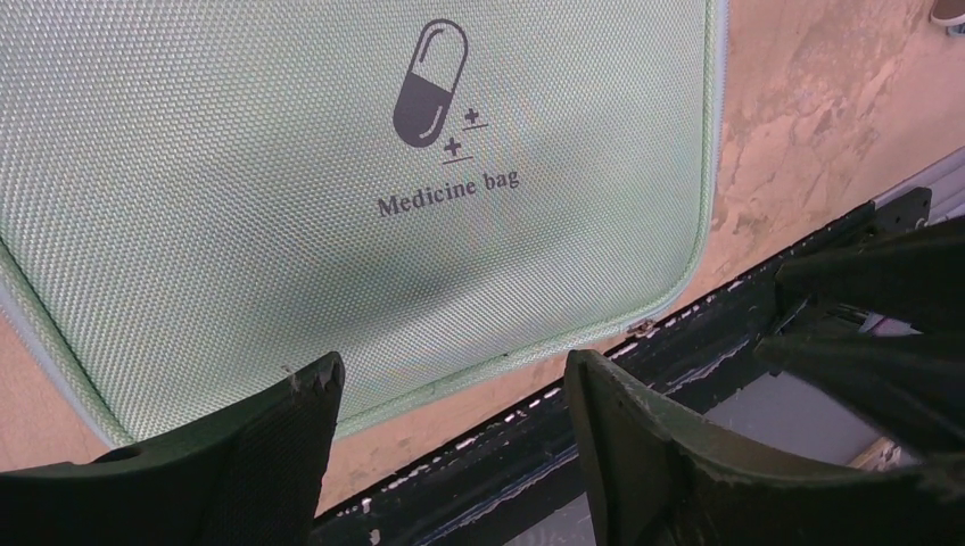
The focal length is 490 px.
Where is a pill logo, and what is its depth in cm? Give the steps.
Location: (430, 82)
Opposite edges: (406, 75), (455, 91)
Size in pixels = √((455 − 406)² + (91 − 75)²) = 52 px
True size ≈ 1.6 cm
Depth = focal length × true size ÷ size in pixels = 490 × 1.6 ÷ 52 = 15.1 cm
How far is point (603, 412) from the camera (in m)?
0.123
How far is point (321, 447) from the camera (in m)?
0.126
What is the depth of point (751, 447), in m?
0.078
